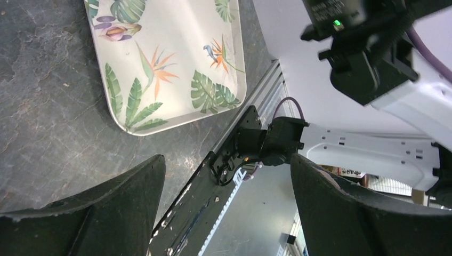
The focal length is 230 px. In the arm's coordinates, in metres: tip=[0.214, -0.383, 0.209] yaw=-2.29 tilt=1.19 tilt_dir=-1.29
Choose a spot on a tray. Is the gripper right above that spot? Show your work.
Tray: pixel (168, 45)
Going straight down, the gripper lands at: (89, 146)
Error right in the picture ≈ 0.104 m
Error up in the picture ≈ 0.148 m
Picture right, in the arm's axes = (cos(yaw), sin(yaw)) = (cos(-2.29), sin(-2.29)) = (-0.659, -0.752)
Picture up, in the arm's axes = (-sin(yaw), cos(yaw)) = (0.752, -0.659)
Move = error right × picture right + error up × picture up = 0.104 × (-0.659, -0.752) + 0.148 × (0.752, -0.659) = (0.043, -0.176) m
New position = tip + move = (0.214, -0.383) + (0.043, -0.176) = (0.257, -0.559) m
Distance to move = √(0.043² + (-0.176)²) = 0.181 m
Lined up (within 0.02 m)? 0.181 ≥ 0.02, so no
